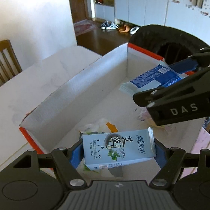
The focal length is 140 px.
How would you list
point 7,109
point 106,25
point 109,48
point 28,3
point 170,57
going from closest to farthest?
point 7,109, point 170,57, point 28,3, point 109,48, point 106,25

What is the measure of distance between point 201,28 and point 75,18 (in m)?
2.244

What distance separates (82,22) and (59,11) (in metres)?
1.882

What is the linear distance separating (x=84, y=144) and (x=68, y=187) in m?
0.060

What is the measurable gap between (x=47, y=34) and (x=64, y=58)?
705mm

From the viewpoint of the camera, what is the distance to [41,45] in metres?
0.971

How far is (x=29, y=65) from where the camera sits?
987mm

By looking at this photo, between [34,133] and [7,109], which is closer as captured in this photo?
[34,133]

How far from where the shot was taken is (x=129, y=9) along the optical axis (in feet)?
5.932

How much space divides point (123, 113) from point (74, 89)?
0.116 m

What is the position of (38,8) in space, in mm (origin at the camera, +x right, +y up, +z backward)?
(-497, 687, -755)

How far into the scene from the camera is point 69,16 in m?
0.988

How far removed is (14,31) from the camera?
2.399 feet

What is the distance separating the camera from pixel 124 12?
6.311 feet

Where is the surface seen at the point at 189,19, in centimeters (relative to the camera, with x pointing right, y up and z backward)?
(96.3, 102.8, -122.6)

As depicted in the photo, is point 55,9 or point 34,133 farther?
point 55,9

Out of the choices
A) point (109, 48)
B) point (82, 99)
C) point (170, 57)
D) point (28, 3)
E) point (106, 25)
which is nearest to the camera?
point (82, 99)

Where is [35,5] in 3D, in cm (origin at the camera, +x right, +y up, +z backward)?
(-51.3, 69.8, -71.3)

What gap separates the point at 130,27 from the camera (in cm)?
209.3

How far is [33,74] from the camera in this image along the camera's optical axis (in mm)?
428

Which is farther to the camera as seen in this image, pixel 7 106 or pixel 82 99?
pixel 7 106

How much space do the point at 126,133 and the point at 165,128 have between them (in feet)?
0.606

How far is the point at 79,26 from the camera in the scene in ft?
7.897
